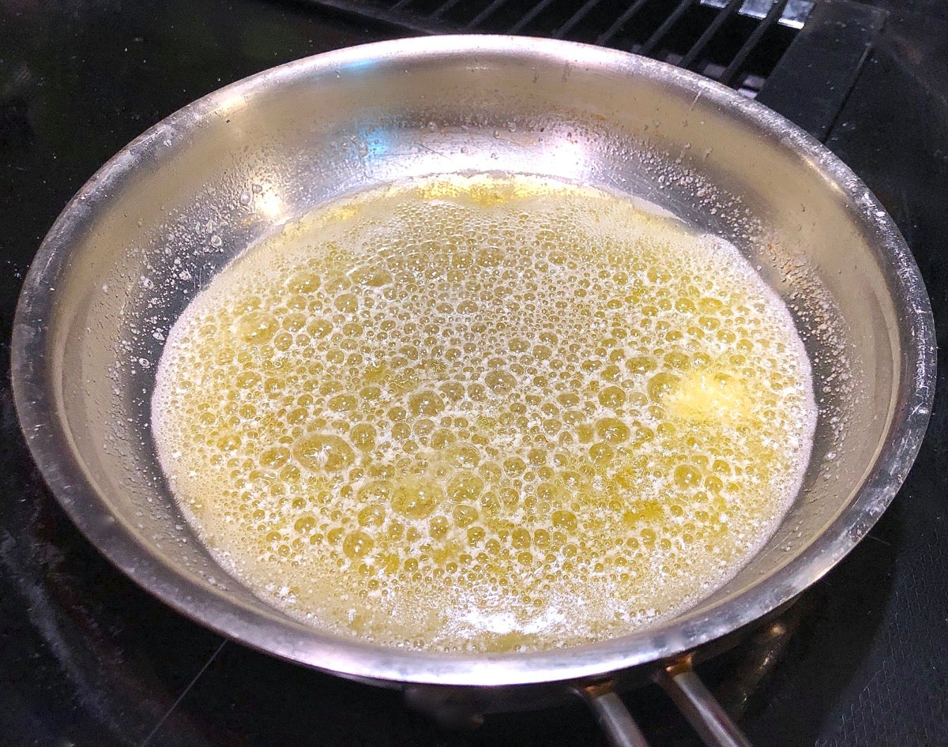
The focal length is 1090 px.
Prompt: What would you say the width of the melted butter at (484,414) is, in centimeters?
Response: I'd estimate 16.5 centimeters.

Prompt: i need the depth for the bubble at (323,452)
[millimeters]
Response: I'd estimate 267 millimeters.

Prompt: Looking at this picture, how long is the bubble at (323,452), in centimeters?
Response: About 1.5 centimeters, I think.

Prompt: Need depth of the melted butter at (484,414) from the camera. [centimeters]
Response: Looks like 27.4 centimeters.

